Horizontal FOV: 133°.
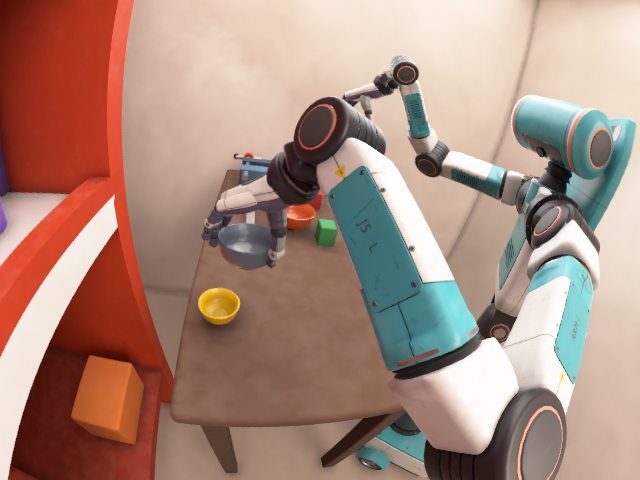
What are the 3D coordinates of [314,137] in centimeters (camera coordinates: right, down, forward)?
(-0.5, -9.1, 23.3)

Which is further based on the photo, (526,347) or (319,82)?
(319,82)

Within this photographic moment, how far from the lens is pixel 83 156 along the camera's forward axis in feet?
1.202

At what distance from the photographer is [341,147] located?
22.2 cm

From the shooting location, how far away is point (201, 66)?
2.856ft

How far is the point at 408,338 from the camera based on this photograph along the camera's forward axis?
0.533 feet

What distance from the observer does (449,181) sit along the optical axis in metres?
1.386

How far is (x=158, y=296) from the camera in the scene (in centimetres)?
140.0

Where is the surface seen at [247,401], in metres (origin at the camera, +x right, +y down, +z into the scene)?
(-0.109, 0.243, 0.354)

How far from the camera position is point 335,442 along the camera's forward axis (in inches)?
37.83

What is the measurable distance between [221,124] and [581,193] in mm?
1217

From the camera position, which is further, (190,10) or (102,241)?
(190,10)

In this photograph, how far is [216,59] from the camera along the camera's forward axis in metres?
0.869

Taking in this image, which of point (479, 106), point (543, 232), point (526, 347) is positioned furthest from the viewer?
point (479, 106)

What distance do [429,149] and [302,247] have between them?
479 mm

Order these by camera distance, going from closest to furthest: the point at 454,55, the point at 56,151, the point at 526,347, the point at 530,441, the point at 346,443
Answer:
the point at 530,441, the point at 526,347, the point at 56,151, the point at 346,443, the point at 454,55

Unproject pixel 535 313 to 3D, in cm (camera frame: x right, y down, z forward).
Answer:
(22.7, 7.7, 22.0)

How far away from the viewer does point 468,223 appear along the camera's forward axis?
154.8 centimetres

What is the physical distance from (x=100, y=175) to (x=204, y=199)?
32.15 inches

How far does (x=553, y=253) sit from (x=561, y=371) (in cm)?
18.1

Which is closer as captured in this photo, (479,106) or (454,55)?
(454,55)

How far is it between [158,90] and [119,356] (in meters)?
1.026

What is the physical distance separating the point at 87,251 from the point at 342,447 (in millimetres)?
869
